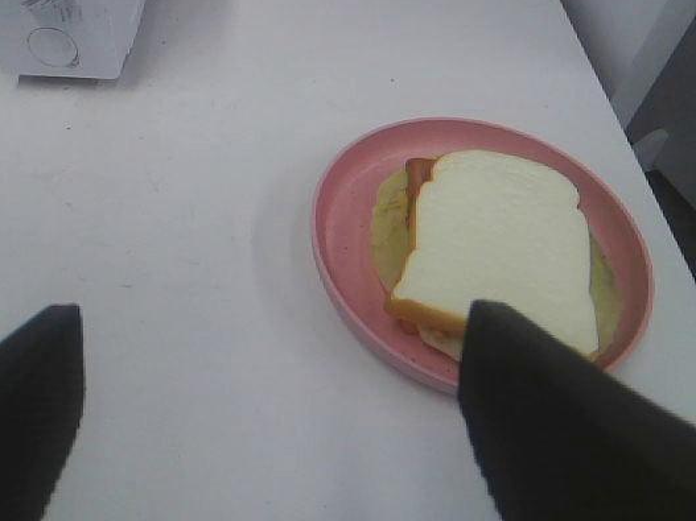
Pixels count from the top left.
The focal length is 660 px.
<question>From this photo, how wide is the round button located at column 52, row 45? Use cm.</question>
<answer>3.5 cm or so.</answer>
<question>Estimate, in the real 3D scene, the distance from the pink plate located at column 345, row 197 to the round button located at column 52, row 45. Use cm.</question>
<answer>24.7 cm or so.</answer>
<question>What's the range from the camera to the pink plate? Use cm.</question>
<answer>45.1 cm.</answer>
